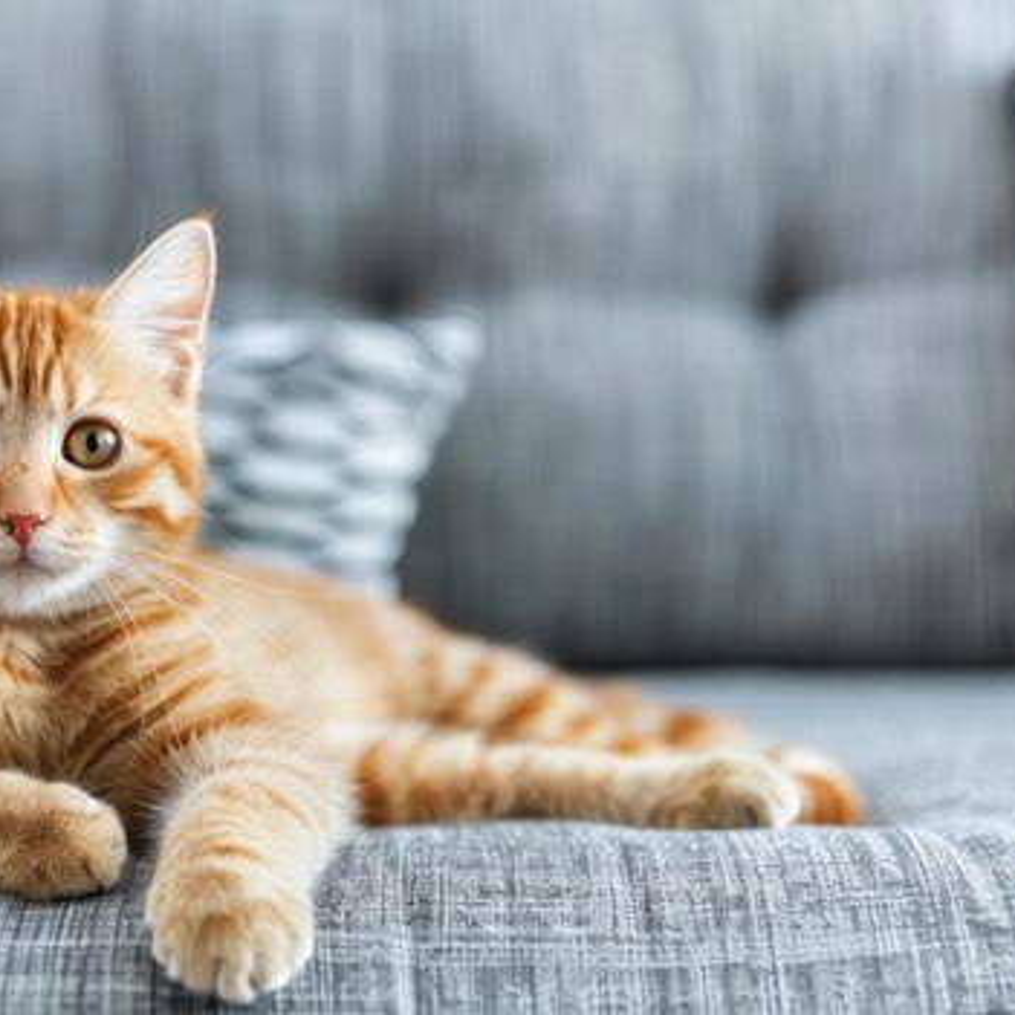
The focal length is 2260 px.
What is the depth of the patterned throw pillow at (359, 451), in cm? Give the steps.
Endpoints: (200, 395), (465, 395)
Physical size ~ 8.7 cm
Size in the image = 465 - 200 = 265 px
Depth = focal length * physical size / size in the image = 2260 * 8.7 / 265 = 74.2 cm
